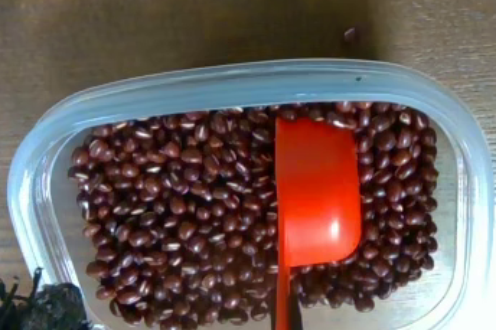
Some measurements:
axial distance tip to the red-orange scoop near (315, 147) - 7.5 cm
